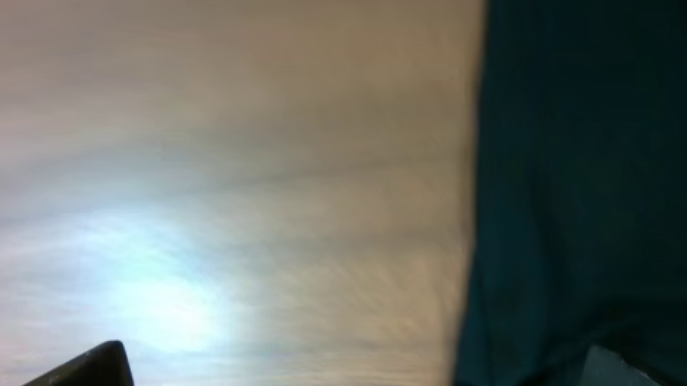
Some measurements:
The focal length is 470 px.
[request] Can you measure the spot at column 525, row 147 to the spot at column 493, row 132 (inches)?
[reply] 0.7 in
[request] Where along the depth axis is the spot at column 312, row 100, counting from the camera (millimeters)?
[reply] 302 mm
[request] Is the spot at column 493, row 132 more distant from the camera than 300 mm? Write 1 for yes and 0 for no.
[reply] 0
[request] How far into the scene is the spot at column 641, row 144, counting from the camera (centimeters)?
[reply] 23.6 cm
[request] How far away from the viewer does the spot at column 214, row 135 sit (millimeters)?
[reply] 318 mm
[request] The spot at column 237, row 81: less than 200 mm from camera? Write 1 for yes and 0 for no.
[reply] 0
